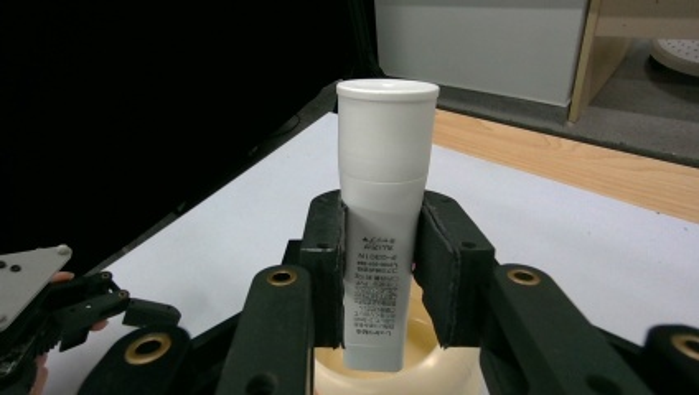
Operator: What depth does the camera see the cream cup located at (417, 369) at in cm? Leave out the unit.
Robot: 15.0
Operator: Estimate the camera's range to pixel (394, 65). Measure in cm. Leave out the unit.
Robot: 170.9
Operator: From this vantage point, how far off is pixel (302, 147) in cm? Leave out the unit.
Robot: 48.5
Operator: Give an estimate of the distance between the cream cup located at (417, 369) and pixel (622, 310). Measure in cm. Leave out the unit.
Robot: 18.2
